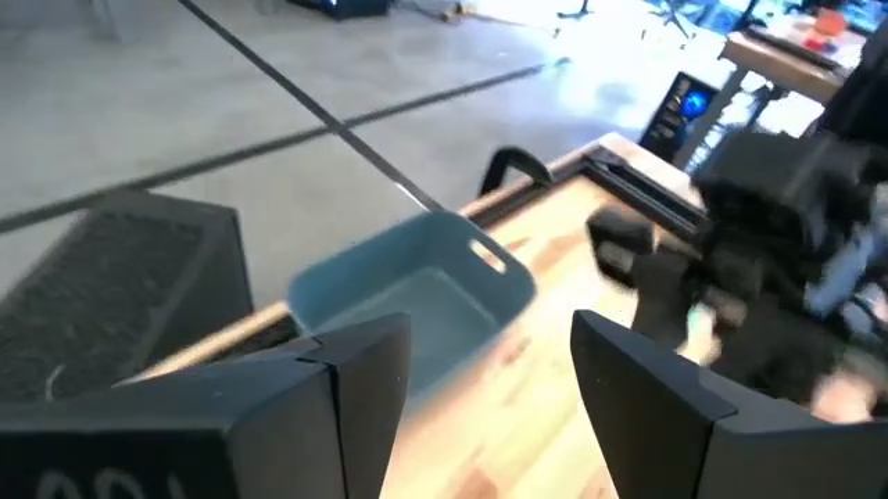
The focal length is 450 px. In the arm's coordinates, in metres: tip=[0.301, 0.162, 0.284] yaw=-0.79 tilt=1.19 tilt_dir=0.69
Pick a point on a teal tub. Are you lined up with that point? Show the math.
Teal tub: pixel (415, 300)
Spot straight below the gripper: below the image
Offset right in the image ~ 0.016 m
Offset up in the image ~ 0.253 m
Image right, in the arm's axes = (cos(yaw), sin(yaw)) = (cos(-0.79), sin(-0.79)) = (0.704, -0.710)
Image up, in the arm's axes = (-sin(yaw), cos(yaw)) = (0.710, 0.704)
Move = offset right * image right + offset up * image up = 0.016 * (0.704, -0.710) + 0.253 * (0.710, 0.704) = (0.191, 0.167) m
Target = tip + move = (0.301, 0.162) + (0.191, 0.167) = (0.492, 0.329) m
Distance to move = sqrt(0.191**2 + 0.167**2) = 0.254 m
Lined up (within 0.02 m)? 0.254 >= 0.02, so no
